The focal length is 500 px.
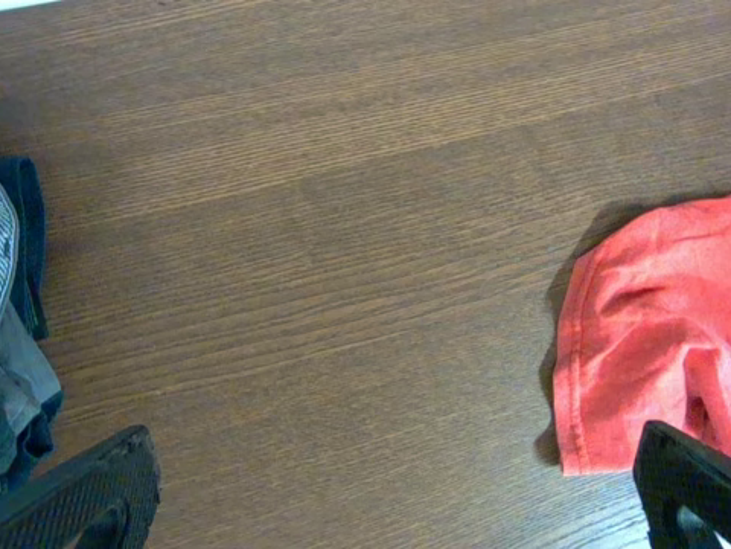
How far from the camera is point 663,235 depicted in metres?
0.285

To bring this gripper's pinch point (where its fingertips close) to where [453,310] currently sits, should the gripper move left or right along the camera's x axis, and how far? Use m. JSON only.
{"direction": "right", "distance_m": 0.046}

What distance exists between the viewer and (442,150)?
306 millimetres

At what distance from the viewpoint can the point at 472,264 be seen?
294mm

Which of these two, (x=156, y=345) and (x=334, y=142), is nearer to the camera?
(x=156, y=345)

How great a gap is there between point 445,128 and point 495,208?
0.059 metres

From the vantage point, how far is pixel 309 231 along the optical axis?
29.5 centimetres

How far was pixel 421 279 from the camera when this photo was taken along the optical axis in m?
0.291

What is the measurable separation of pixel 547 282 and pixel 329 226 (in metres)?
0.135

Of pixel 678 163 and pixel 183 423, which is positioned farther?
pixel 678 163

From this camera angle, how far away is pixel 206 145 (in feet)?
0.994

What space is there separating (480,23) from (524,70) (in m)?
0.043

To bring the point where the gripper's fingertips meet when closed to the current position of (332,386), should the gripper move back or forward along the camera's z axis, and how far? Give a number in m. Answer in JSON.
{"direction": "forward", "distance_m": 0.185}

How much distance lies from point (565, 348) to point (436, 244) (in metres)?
0.098

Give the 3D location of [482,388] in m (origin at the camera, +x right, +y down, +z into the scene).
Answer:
(0.068, 0.065, 0.281)

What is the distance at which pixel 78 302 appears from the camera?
28.5 centimetres

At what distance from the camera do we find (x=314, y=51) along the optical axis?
31.5 cm

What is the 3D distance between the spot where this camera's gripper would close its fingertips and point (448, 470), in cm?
19.8

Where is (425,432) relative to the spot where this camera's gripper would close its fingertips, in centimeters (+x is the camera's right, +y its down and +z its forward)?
(2.8, 5.5, 18.1)

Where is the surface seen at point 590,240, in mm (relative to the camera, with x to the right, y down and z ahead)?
(140, -21, 298)

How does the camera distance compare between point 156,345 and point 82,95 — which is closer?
point 156,345

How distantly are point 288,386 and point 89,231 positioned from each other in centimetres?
14.5

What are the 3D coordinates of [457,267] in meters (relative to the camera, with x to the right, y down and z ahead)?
(0.055, -0.004, 0.293)

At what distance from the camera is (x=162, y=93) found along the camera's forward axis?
308mm

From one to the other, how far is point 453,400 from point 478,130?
0.167 m
